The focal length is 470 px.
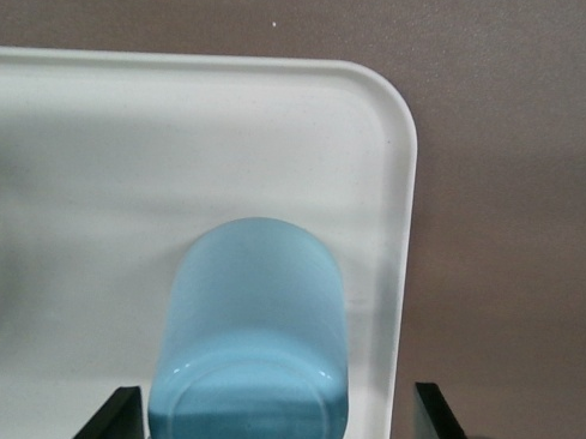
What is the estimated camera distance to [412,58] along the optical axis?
18.3 cm

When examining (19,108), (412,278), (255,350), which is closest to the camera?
(255,350)

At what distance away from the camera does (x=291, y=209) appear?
0.638 ft

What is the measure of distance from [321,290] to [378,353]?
67 millimetres

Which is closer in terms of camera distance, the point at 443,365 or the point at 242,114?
the point at 242,114

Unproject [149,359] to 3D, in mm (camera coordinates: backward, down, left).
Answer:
(-210, 63, 64)

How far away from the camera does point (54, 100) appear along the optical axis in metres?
0.179

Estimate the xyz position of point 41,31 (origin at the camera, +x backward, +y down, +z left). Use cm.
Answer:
(-17.4, -6.9, 9.3)

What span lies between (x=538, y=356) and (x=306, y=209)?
138 millimetres

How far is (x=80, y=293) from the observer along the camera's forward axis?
7.88 inches

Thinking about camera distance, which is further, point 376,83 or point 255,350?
point 376,83

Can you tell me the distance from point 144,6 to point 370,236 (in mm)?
126

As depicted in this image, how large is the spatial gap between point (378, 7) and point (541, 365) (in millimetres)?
184

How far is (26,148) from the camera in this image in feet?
0.601

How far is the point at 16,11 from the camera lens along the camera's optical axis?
17.1 cm

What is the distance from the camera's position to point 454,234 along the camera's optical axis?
8.01 inches

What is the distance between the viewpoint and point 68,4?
17.2 centimetres

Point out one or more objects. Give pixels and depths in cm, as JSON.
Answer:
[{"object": "blue cup", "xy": [248, 353], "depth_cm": 12.0}]
